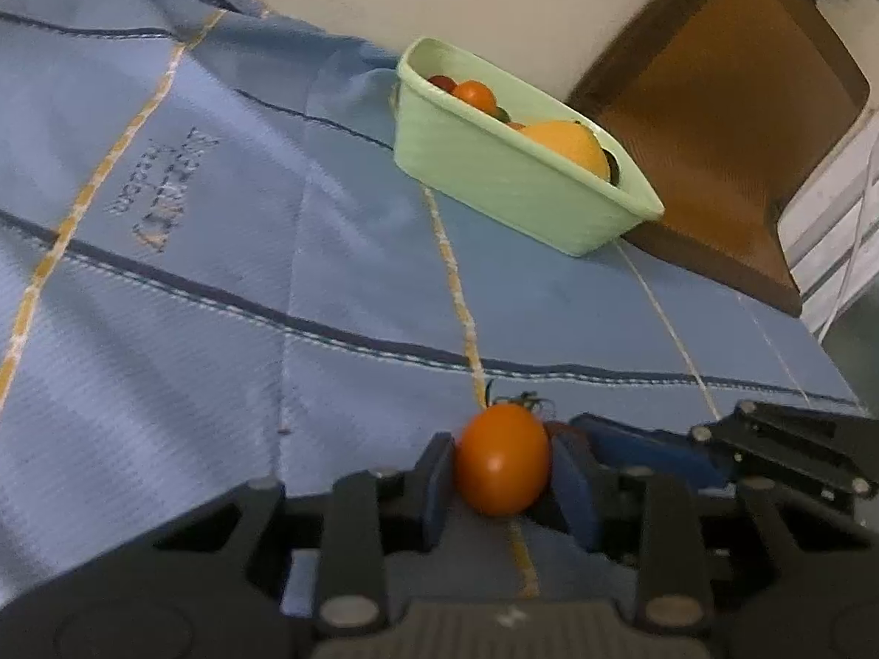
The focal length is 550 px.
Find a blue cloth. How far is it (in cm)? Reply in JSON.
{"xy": [166, 254], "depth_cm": 15.8}
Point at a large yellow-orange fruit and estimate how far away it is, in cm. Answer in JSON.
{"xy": [572, 144], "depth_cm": 29.4}
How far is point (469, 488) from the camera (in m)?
0.15
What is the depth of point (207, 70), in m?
0.23
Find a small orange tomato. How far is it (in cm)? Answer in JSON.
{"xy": [501, 466], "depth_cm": 14.3}
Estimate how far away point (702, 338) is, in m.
0.35
